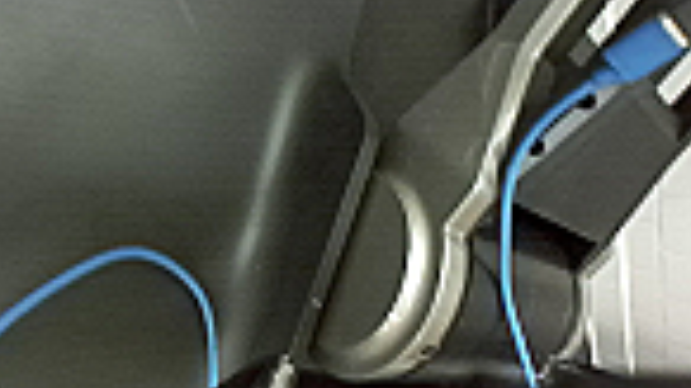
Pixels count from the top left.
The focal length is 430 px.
point 111,68 observed depth (cm) = 19
farther object (point 489,319 | point 7,243) = point 489,319
closest to lens, point 560,238 or point 532,167 = point 532,167
point 144,120 camera depth (cm) = 20
depth of point 144,243 (cm) = 20
point-to-point distance point 560,238–point 111,68 (cm) = 27
